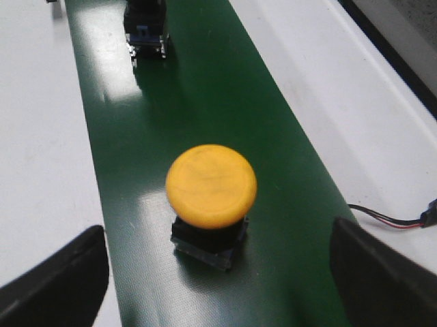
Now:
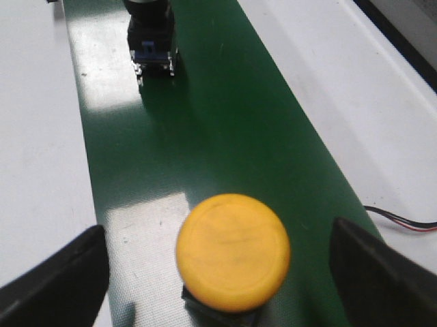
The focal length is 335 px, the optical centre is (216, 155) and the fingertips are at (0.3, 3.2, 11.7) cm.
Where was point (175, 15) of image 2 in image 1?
[167, 3]
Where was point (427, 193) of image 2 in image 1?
[408, 192]
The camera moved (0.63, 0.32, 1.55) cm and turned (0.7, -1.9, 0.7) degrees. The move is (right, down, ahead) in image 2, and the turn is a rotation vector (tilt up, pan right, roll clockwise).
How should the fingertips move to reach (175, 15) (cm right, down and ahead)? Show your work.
Same point in image 1: (167, 3)
Lens distortion: small
Corrected for the turn = (167, 3) rotated by (-0.7, 1.9, -0.7) degrees = (177, 9)
Parallax in y = 9 - 15 = -6 px, too small to triangulate
Depth ≈ 28.5 cm
Right of the camera = (x - centre x) * depth / focal length = (175 - 216) * 28.5 / 335 = -3.5 cm
Down from the camera = (y - centre y) * depth / focal length = (15 - 155) * 28.5 / 335 = -11.9 cm
From the fingertips = (right, down, depth) - fingertips = (-3.5, -11.9, 28.5) - (0.3, 3.2, 11.7) = (-3.8, -15.1, 16.8) cm
Between the fingers? no
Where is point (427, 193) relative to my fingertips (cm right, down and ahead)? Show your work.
Same point in image 1: (408, 192)
Lens distortion: small
Corrected for the turn = (408, 192) rotated by (-0.7, 1.9, -0.7) degrees = (424, 194)
Parallax in x = 424 - 427 = -3 px, too small to triangulate
Depth ≈ 27.9 cm
Right of the camera ≈ 17.3 cm
Down from the camera ≈ 3.1 cm
From the fingertips = (right, down, depth) - fingertips = (17.3, 3.1, 27.9) - (0.3, 3.2, 11.7) = (17.0, -0.1, 16.2) cm
Between the fingers? no
